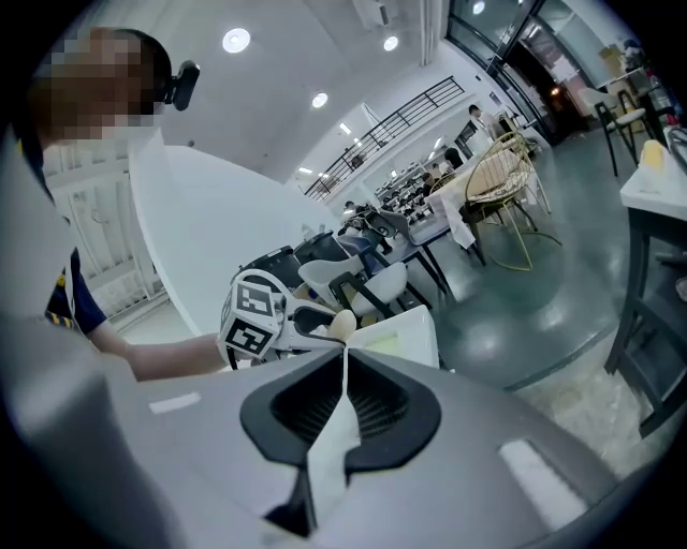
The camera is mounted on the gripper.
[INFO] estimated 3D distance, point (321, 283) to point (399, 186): 584.9 cm
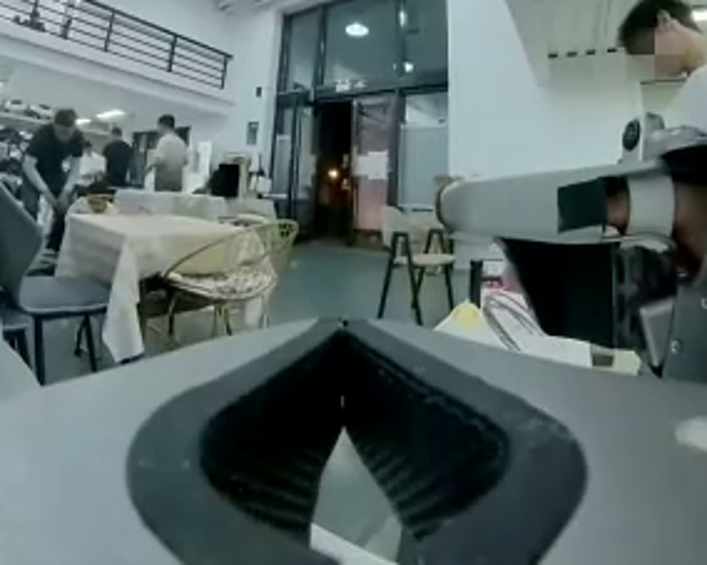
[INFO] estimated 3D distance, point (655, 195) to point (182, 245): 146.0 cm
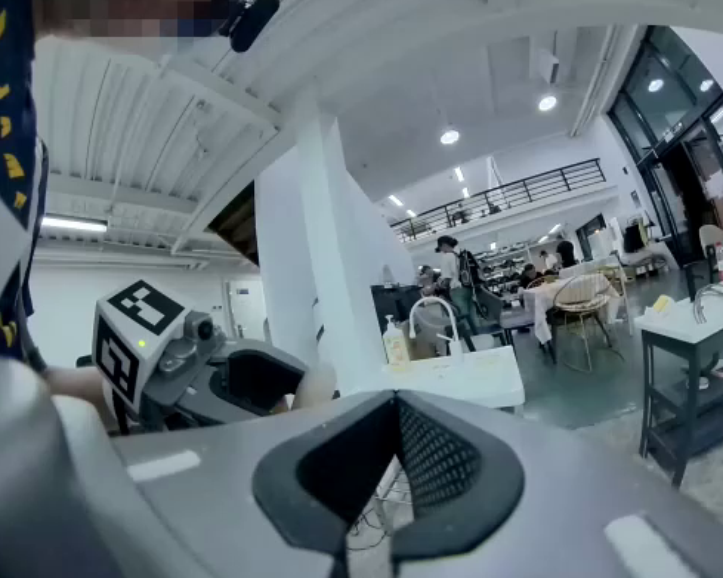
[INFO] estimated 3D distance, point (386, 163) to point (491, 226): 378.3 cm
